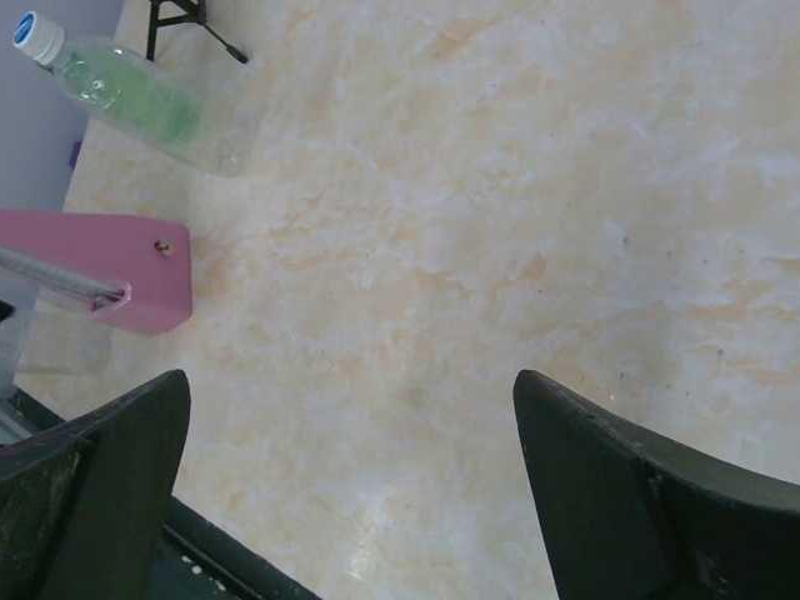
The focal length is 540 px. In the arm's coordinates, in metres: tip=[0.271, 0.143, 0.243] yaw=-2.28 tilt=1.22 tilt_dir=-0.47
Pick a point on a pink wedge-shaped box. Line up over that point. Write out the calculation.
Pink wedge-shaped box: pixel (106, 259)
Going straight down, the gripper lands at: (562, 422)
Gap right in the picture ~ -0.384 m
Gap up in the picture ~ 0.159 m
Picture right, in the arm's axes = (cos(yaw), sin(yaw)) = (cos(-2.28), sin(-2.28)) = (-0.651, -0.759)
Picture up, in the arm's axes = (-sin(yaw), cos(yaw)) = (0.759, -0.651)
Move = gap right * picture right + gap up * picture up = -0.384 * (-0.651, -0.759) + 0.159 * (0.759, -0.651) = (0.371, 0.188) m
Target = tip + move = (0.271, 0.143) + (0.371, 0.188) = (0.642, 0.331) m
Length of the move = sqrt(0.371**2 + 0.188**2) = 0.416 m
Already lined up (within 0.02 m)? 0.416 >= 0.02, so no
